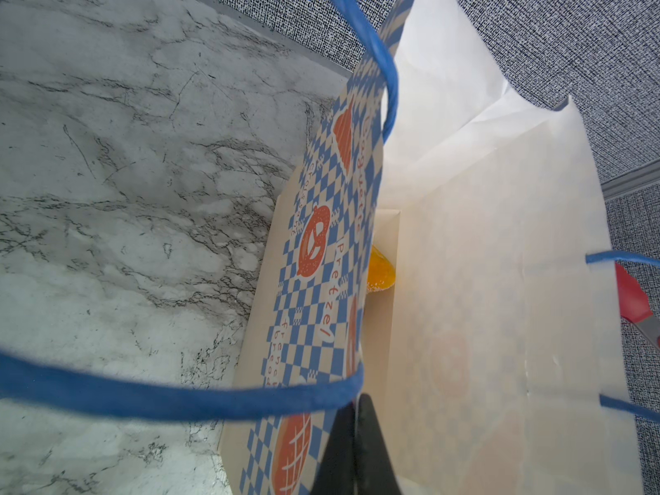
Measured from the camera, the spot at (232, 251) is 13.1 inches away.
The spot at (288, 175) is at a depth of 15.2 inches.
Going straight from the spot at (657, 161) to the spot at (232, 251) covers 39.6 inches.
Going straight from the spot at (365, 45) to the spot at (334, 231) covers 2.4 inches.
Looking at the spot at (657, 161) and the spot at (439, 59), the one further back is the spot at (657, 161).
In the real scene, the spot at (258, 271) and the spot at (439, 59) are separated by 10.7 inches, point to point.
